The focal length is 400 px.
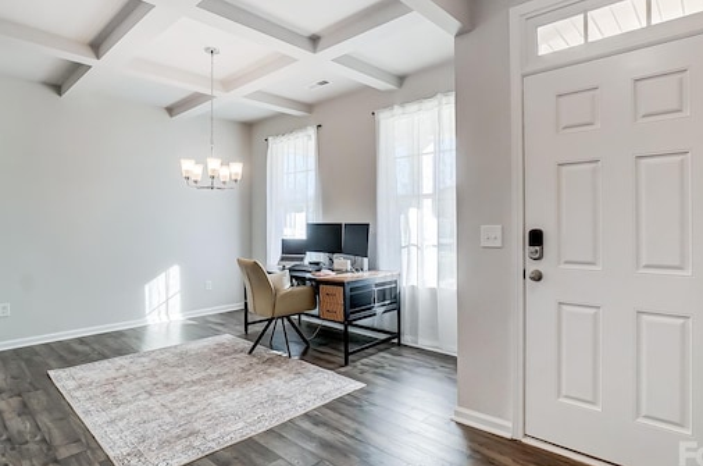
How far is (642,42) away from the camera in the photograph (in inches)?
71.2

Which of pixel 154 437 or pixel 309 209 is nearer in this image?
pixel 154 437

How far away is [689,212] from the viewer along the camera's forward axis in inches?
67.3

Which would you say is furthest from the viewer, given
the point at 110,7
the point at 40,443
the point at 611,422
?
the point at 110,7

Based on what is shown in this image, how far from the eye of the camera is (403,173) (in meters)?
4.23

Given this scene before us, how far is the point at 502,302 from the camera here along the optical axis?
231 centimetres

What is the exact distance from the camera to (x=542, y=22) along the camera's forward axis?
7.06ft

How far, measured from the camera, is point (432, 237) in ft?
13.1

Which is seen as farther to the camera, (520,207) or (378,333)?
(378,333)

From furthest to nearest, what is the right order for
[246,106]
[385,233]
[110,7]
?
1. [246,106]
2. [385,233]
3. [110,7]

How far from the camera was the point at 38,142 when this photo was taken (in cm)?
464

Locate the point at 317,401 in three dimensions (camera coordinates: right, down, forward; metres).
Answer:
(-0.23, 1.18, 2.88)

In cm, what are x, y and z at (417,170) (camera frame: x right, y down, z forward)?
(69, -64, 408)

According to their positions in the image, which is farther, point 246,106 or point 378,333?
point 246,106

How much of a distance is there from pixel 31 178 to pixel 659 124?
5615mm

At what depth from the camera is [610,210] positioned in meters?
1.93

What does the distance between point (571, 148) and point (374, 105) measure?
2.84 metres

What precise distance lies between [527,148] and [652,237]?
76 centimetres

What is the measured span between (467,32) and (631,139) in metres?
1.16

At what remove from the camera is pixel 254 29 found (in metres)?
3.03

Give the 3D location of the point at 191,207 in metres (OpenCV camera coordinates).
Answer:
(-2.22, -0.35, 5.80)

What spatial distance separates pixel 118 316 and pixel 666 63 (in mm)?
5743

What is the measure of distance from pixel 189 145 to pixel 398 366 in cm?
419
